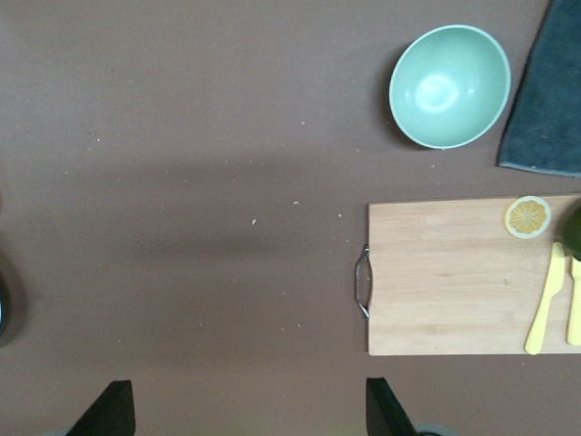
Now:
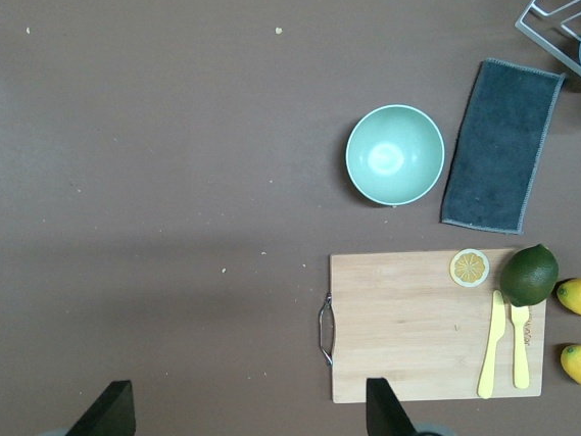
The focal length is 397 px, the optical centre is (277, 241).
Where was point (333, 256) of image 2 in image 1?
[372, 205]
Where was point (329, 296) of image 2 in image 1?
[366, 248]
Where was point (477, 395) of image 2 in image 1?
[524, 351]
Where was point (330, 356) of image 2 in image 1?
[366, 309]
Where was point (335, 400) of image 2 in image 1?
[371, 352]
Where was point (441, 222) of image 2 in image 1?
[498, 165]
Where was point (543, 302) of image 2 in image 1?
out of view
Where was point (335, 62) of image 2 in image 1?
out of view
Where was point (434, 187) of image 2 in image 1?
[493, 125]
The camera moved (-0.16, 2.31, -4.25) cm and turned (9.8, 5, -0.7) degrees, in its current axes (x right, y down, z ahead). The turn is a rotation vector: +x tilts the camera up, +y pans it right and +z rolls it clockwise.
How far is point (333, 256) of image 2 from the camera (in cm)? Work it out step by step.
Same point in image 1: (372, 205)
Lens distortion: small
Corrected for the turn = (372, 205) rotated by (-9.8, -5, 0.7) degrees = (336, 274)
Disparity in y = 274 - 256 = 18 px
Pixels from centre = 274 - 241 = 33 px
Depth = (focal length · move down - pixels from centre · move ahead) / disparity = (397 · 2.31 - 33 · (-4.25)) / 18 = (917.07 - (-140.25)) / 18 = 1057.32 / 18 = 58.7 cm
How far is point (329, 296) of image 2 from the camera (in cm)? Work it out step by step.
Same point in image 1: (366, 248)
Lens distortion: small
Corrected for the turn = (366, 248) rotated by (-9.8, -5, 0.7) degrees = (331, 317)
Disparity in y = 317 - 296 = 21 px
Pixels from centre = 317 - 241 = 76 px
Depth = (focal length · move down - pixels from centre · move ahead) / disparity = (397 · 2.31 - 76 · (-4.25)) / 21 = (917.07 - (-323)) / 21 = 1240.07 / 21 = 59.1 cm
